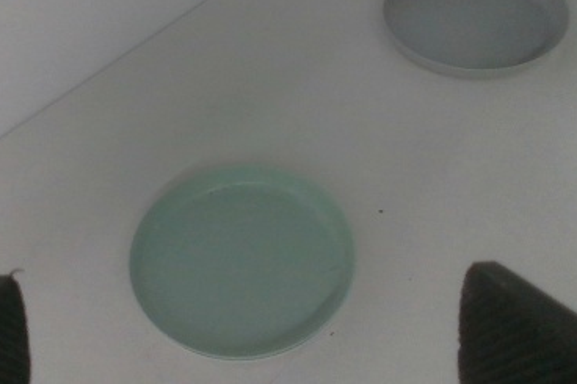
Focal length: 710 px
Looking through the camera, the green bowl is about 23.7 inches away.
The green bowl has a width of 7.3 inches.
